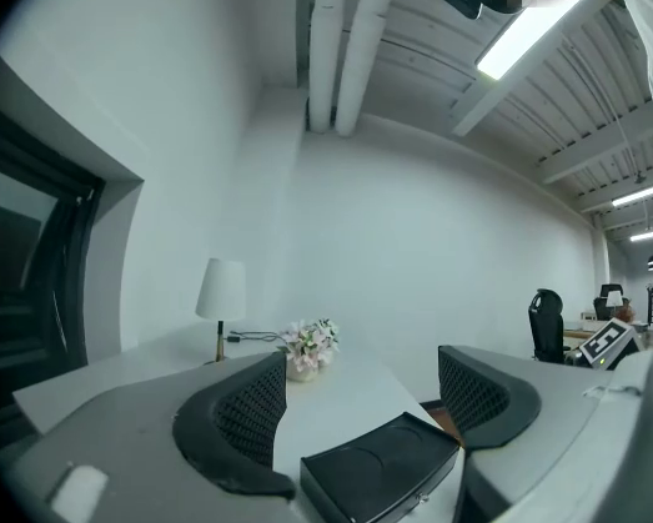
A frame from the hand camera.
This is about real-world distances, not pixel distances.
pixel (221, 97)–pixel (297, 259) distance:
1.1 m
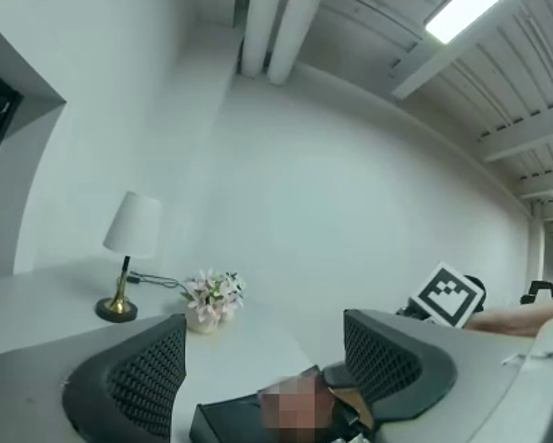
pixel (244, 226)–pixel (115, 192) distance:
0.8 m
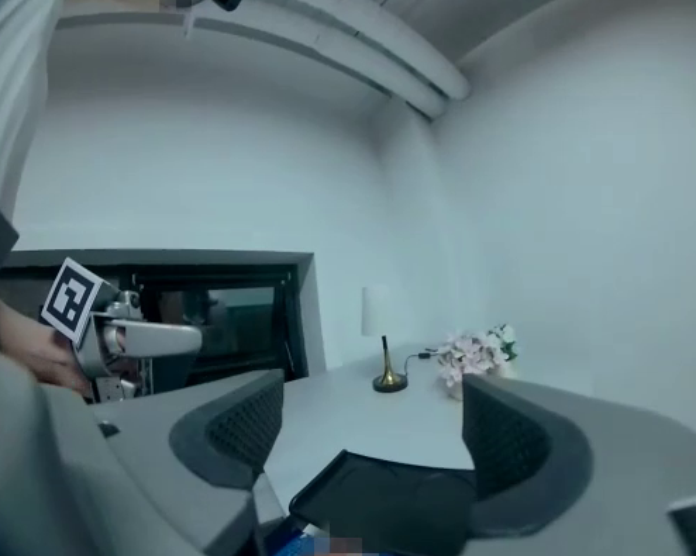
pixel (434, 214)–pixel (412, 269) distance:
0.4 m
